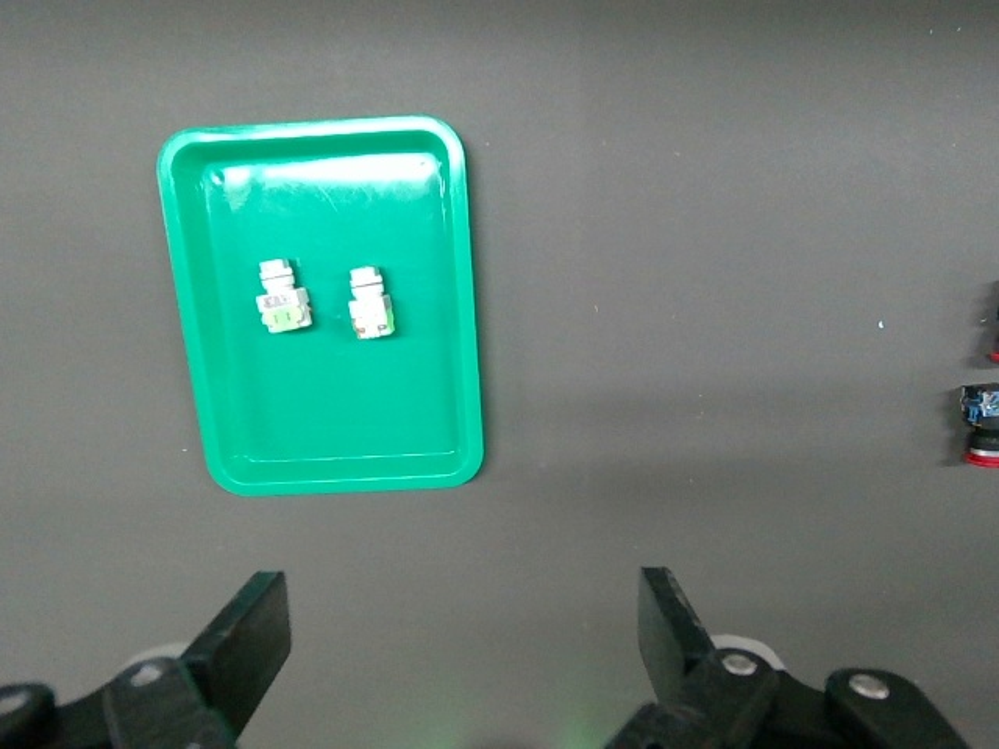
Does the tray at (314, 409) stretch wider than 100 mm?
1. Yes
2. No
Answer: 1. Yes
